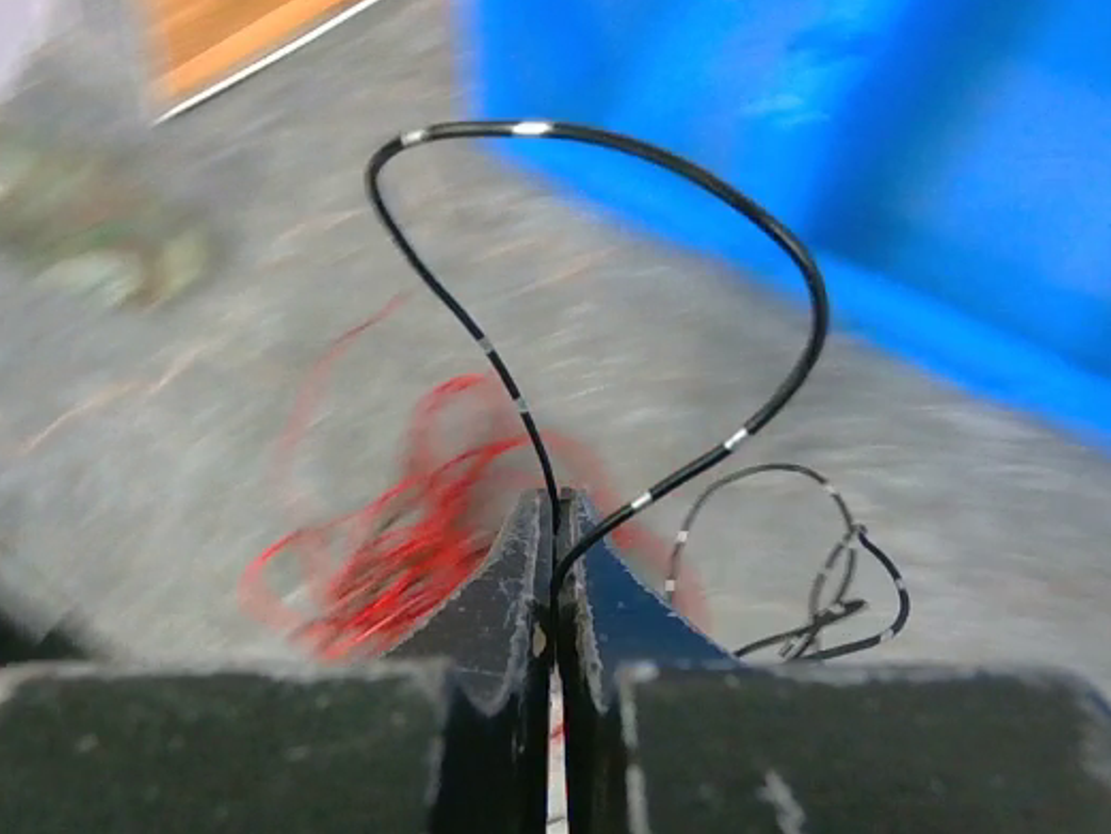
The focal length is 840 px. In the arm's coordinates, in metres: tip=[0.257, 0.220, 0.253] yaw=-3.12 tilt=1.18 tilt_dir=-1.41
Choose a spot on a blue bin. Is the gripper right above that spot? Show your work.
Blue bin: pixel (988, 97)
Spot straight below the gripper: (727, 591)
Error right in the image ≈ 0.134 m
Error up in the image ≈ 0.216 m
Image right, in the arm's axes = (cos(yaw), sin(yaw)) = (cos(-3.12), sin(-3.12)) = (-1.000, -0.022)
Image up, in the arm's axes = (-sin(yaw), cos(yaw)) = (0.022, -1.000)
Move = error right * image right + error up * image up = 0.134 * (-1.000, -0.022) + 0.216 * (0.022, -1.000) = (-0.129, -0.219) m
New position = tip + move = (0.257, 0.220) + (-0.129, -0.219) = (0.128, 0.001) m
Distance to move = sqrt((-0.129)^2 + (-0.219)^2) = 0.254 m
Lined up (within 0.02 m)? 0.254 >= 0.02, so no
